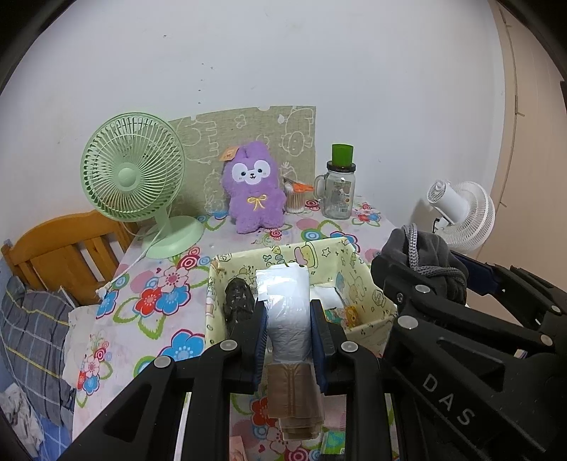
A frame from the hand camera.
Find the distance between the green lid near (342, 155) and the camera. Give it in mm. 462 mm
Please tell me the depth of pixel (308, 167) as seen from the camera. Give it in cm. 59.8 cm
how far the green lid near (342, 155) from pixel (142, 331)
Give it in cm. 54.1 cm
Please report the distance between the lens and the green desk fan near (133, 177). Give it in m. 0.292 m
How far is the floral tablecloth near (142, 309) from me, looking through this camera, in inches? 12.8 in
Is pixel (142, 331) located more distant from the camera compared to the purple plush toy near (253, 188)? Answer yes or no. no
